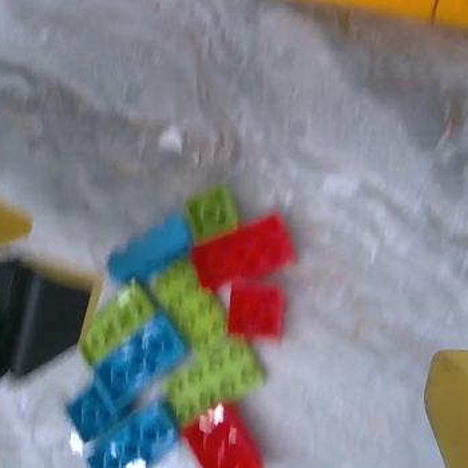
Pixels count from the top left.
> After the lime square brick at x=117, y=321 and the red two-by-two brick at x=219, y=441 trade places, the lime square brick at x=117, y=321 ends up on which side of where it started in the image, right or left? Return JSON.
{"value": "right"}
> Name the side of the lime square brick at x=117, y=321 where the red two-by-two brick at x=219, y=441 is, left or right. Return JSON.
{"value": "right"}
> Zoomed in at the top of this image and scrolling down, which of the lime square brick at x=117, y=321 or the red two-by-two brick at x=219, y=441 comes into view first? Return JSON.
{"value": "the lime square brick"}
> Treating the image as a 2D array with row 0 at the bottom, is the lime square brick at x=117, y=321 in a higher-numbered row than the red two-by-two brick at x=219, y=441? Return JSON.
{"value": "yes"}
